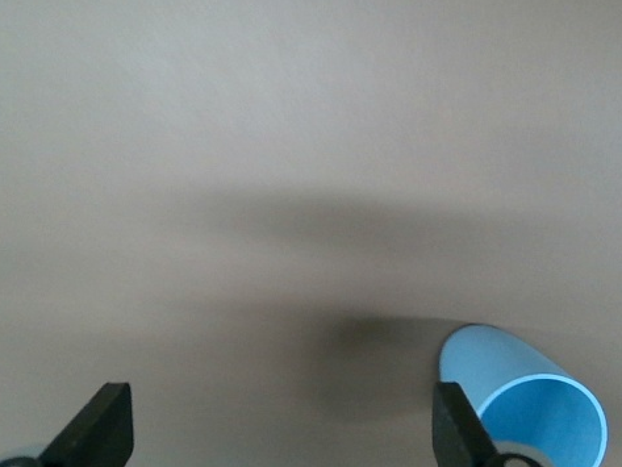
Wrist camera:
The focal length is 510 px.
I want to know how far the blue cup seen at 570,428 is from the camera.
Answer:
11.4 in or so.
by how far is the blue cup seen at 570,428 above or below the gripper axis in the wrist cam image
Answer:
It's 3.1 in down.
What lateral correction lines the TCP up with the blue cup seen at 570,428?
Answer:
I'd say 6.2 in to the right.
